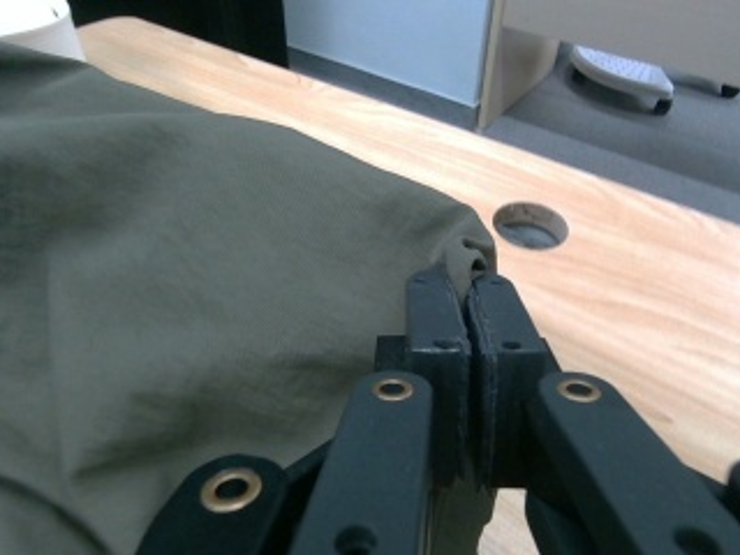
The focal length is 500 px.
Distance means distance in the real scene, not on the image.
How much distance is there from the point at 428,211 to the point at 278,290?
4.5 centimetres

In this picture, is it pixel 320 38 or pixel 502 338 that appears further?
pixel 320 38

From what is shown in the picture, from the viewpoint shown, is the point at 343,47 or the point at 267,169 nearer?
the point at 267,169

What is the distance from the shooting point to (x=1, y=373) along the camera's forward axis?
0.16m

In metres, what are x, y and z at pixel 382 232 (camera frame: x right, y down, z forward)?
(0.004, -0.012, 0.134)

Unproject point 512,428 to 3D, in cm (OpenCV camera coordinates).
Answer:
(2.2, 2.3, 7.6)

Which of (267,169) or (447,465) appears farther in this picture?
(267,169)

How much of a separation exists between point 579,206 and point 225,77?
0.35 m

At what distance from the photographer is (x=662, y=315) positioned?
27.0 cm

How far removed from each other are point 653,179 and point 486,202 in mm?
1294

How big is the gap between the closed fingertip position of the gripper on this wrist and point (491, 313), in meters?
0.02

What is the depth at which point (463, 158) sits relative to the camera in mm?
386

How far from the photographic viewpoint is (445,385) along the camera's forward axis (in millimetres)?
77

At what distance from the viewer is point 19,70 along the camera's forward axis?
196 millimetres

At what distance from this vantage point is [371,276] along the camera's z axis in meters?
0.13

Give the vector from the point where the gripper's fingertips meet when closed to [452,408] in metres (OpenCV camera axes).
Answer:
(-0.005, 0.014, -0.034)

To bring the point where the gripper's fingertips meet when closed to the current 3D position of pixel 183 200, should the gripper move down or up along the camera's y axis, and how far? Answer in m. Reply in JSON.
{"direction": "up", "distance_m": 0.029}

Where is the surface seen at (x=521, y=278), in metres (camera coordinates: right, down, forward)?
(0.090, 0.001, 0.292)

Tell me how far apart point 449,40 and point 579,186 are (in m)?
1.29

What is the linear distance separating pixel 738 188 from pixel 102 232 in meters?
1.66

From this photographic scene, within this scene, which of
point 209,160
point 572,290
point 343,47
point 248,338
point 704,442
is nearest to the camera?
point 248,338

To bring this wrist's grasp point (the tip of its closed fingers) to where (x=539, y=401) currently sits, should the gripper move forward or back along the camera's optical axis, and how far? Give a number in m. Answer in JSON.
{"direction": "back", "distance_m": 0.046}

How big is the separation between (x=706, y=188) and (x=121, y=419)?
1616 mm

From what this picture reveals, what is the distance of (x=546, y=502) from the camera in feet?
0.22

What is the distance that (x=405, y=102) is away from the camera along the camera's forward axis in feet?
5.56

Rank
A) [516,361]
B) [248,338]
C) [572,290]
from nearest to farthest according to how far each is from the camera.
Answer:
[516,361]
[248,338]
[572,290]

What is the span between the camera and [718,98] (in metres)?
1.74
